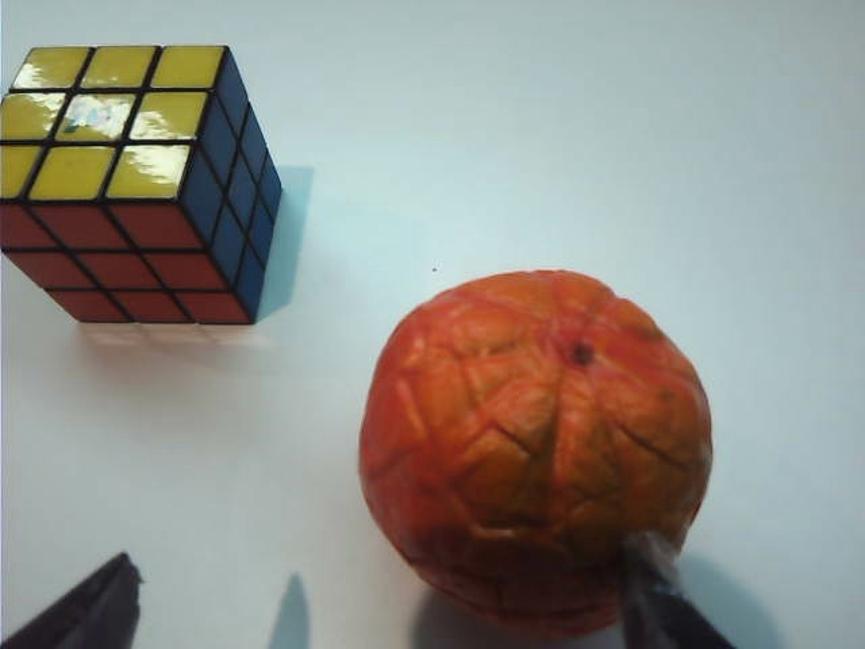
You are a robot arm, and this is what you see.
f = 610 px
To drag the fruit near <535, 429> away from the cube near <142, 188>, should I pull it leftward in the picture?

no

If this photo were flipped left-to-right, would the cube near <142, 188> be to the left or right of the fruit near <535, 429>?

right

